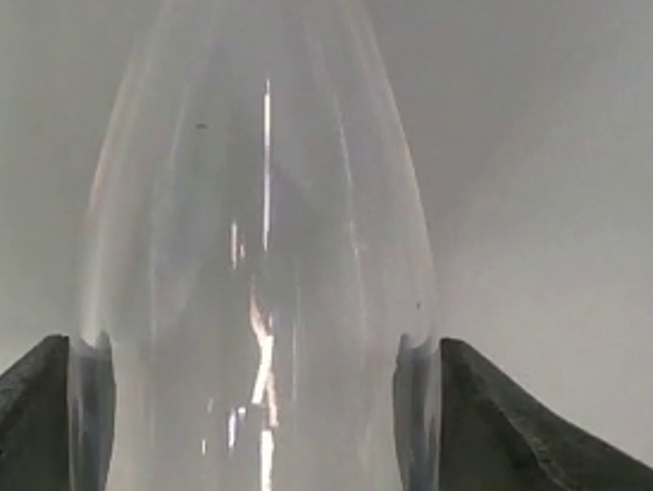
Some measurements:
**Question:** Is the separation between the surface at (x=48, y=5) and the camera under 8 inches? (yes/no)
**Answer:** yes

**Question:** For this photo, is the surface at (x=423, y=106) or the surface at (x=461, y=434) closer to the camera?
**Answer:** the surface at (x=461, y=434)

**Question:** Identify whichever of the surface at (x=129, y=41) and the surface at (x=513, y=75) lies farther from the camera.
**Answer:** the surface at (x=513, y=75)

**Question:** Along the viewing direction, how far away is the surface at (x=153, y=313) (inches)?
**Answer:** about 6.3 inches

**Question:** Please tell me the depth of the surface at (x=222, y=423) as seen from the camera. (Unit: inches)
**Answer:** about 6.6 inches

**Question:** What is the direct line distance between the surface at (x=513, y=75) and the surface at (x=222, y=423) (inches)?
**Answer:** about 3.2 inches

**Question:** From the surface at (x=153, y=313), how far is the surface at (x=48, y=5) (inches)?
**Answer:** about 2.1 inches

